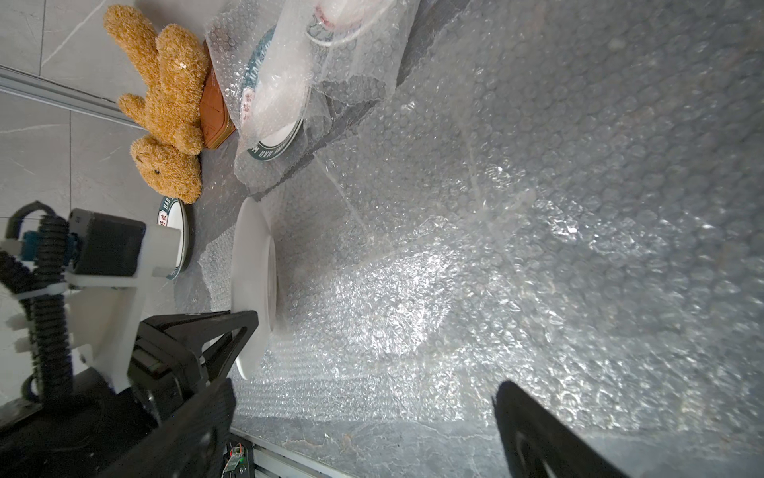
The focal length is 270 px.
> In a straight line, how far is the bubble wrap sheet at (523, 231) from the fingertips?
17.4 centimetres
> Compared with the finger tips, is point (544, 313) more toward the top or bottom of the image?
top
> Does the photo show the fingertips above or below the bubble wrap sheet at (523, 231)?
below
